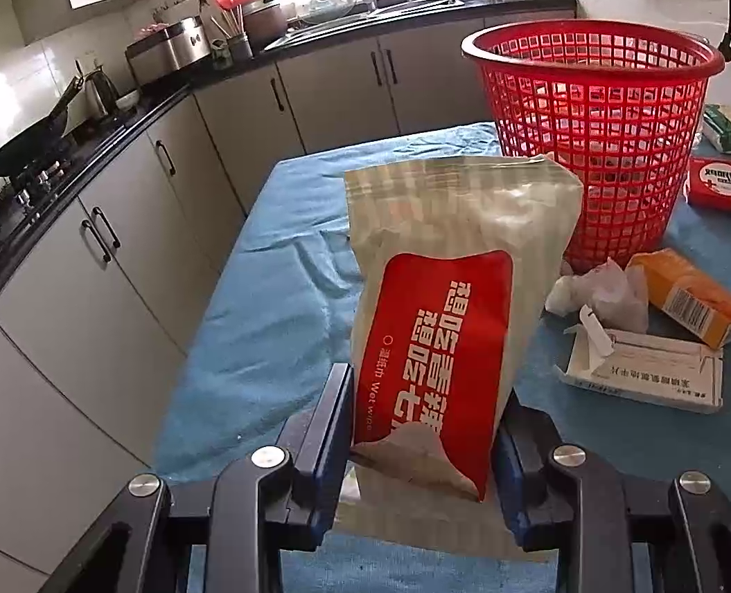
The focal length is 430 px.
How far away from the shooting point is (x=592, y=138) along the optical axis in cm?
22.8

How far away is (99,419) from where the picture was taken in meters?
0.830

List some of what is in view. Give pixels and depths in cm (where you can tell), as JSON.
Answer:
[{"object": "table", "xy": [284, 303], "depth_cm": 39.0}, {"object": "red mesh basket", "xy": [596, 137]}, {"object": "white flattened carton", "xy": [644, 372], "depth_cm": 22.8}]

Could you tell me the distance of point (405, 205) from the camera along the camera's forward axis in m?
0.120

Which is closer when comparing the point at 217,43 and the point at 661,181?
the point at 661,181

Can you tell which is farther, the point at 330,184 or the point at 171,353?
the point at 171,353

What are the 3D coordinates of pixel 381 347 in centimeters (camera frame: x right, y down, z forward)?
(0.4, 1.3, 10.6)

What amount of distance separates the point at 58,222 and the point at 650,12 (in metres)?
1.463

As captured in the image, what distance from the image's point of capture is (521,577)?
180 mm

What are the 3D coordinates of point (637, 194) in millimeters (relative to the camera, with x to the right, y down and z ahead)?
(190, -70, 248)

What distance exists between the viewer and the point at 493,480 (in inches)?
3.57

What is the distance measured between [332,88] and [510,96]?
128.0 centimetres

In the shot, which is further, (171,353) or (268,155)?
(268,155)

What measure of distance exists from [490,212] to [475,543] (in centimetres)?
9.3

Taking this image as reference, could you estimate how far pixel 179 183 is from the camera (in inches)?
51.04

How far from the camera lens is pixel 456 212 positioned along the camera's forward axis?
0.113 meters

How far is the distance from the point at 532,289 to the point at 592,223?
0.230m

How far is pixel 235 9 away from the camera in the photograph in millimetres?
1393
